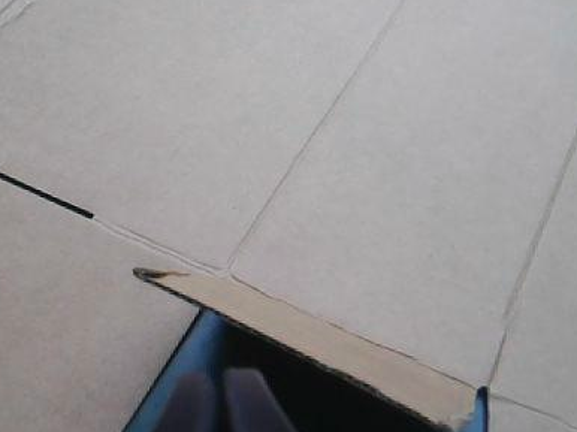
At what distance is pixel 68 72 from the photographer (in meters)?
0.351

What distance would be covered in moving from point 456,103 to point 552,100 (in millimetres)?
40

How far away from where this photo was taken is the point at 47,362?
257 mm

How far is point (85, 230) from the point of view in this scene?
0.293m

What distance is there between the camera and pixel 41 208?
300mm

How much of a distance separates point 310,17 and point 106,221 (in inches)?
6.07

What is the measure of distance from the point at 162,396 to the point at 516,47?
23.2 centimetres

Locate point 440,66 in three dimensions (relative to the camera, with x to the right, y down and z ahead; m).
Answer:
(0.069, -0.069, 0.353)

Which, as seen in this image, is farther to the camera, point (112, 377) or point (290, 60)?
point (290, 60)

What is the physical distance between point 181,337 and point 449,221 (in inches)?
4.48

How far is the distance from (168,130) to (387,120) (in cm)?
9.7

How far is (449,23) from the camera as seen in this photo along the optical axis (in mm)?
373

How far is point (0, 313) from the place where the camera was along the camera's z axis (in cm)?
26.9

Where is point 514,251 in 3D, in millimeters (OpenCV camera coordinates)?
(84, 14, 289)

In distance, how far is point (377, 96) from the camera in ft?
1.118

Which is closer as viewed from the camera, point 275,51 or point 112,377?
point 112,377

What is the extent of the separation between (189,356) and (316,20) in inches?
7.60

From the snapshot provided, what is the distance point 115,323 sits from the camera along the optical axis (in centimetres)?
26.7

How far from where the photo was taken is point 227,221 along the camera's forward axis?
0.297 m

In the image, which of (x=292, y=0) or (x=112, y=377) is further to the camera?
(x=292, y=0)

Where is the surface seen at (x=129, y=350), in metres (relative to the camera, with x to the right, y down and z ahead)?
(-0.057, 0.049, 0.261)
